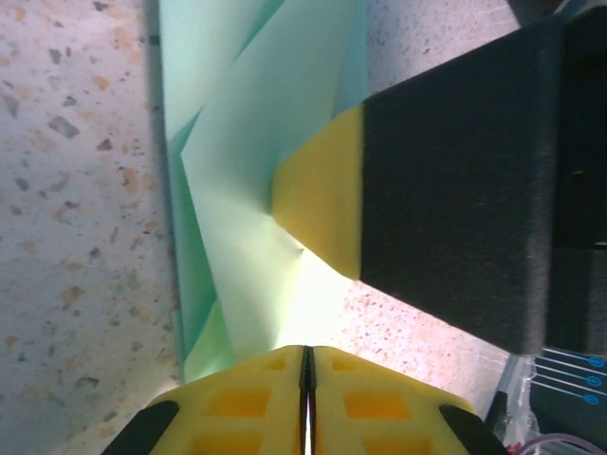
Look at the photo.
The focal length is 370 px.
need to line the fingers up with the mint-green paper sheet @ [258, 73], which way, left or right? left
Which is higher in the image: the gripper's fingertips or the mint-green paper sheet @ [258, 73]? the mint-green paper sheet @ [258, 73]
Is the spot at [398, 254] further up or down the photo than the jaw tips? up
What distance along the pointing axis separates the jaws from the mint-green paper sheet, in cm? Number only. 4.3
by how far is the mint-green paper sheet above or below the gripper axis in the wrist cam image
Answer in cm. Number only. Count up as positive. 6.4
